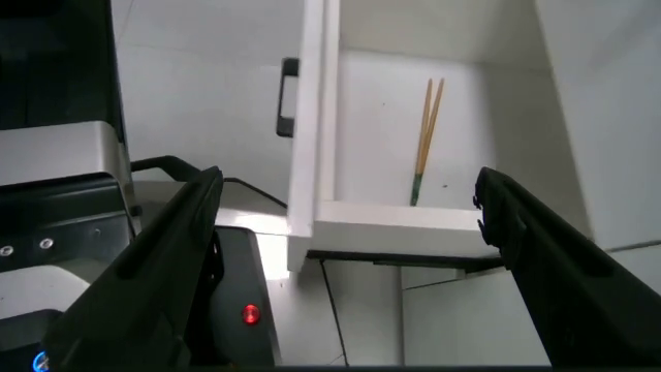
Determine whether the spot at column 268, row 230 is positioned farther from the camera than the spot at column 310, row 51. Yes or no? yes
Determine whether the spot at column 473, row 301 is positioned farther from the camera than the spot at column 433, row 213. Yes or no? yes
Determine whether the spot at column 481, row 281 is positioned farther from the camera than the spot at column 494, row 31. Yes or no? no
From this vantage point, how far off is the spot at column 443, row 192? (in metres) 0.445 metres
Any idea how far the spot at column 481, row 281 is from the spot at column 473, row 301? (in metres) 0.030 metres
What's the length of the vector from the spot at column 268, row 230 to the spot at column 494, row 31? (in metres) 0.445 metres
